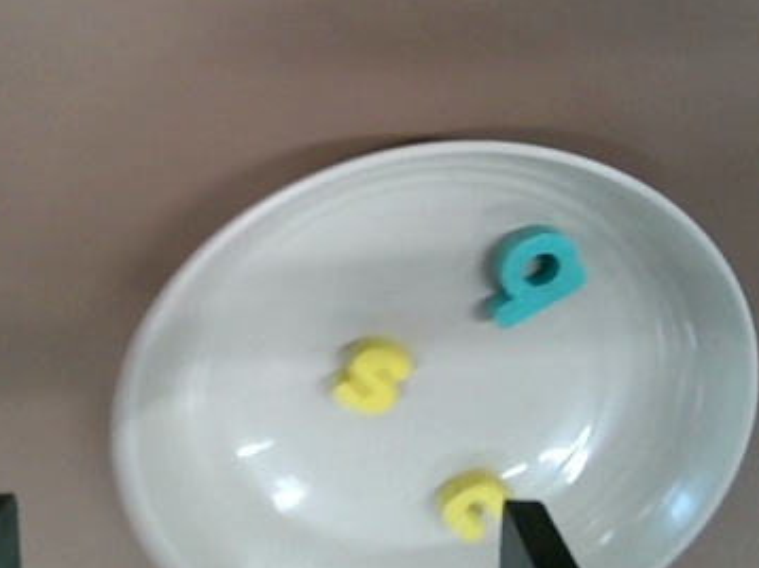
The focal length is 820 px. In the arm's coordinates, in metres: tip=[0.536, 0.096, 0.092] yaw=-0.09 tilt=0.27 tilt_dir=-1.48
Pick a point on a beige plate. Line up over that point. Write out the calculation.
Beige plate: pixel (213, 346)
Going straight down, the gripper lands at: (266, 299)
Offset right in the picture ≈ -0.017 m
Offset up in the picture ≈ -0.016 m
Picture right, in the arm's axes = (cos(yaw), sin(yaw)) = (cos(-0.09), sin(-0.09)) = (0.996, -0.090)
Picture up, in the arm's axes = (-sin(yaw), cos(yaw)) = (0.090, 0.996)
Move = offset right × picture right + offset up × picture up = -0.017 × (0.996, -0.090) + (-0.016) × (0.090, 0.996) = (-0.018, -0.014) m
Target = tip + move = (0.536, 0.096) + (-0.018, -0.014) = (0.518, 0.082) m
Length of the move = √((-0.018)² + (-0.014)²) = 0.023 m
Already lined up (within 0.02 m)? 0.023 ≥ 0.02, so no
